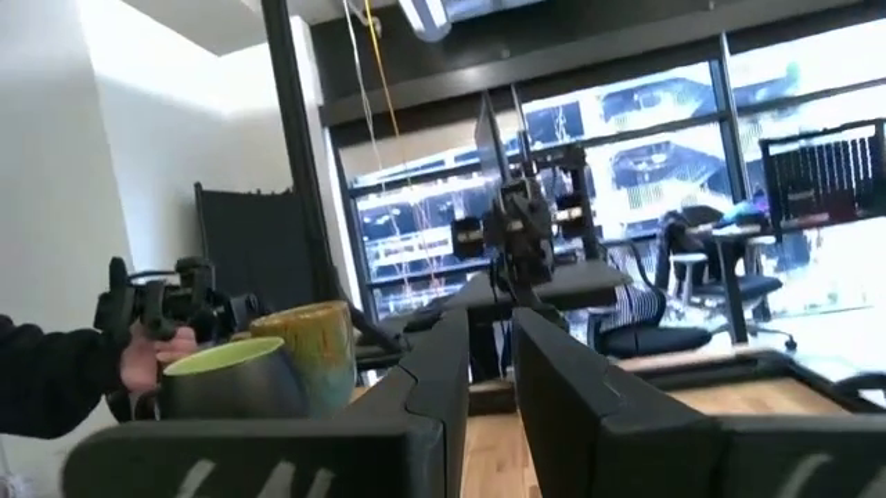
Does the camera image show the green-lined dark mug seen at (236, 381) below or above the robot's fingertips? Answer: below
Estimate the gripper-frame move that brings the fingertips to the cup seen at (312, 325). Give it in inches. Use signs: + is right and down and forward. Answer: (-5.9, +6.6, +11.4)
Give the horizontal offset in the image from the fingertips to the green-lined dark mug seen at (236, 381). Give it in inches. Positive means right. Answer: -6.3
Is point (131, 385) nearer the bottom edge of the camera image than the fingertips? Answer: yes
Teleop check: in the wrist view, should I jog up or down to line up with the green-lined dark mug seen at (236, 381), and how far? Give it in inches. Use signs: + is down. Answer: +5.4
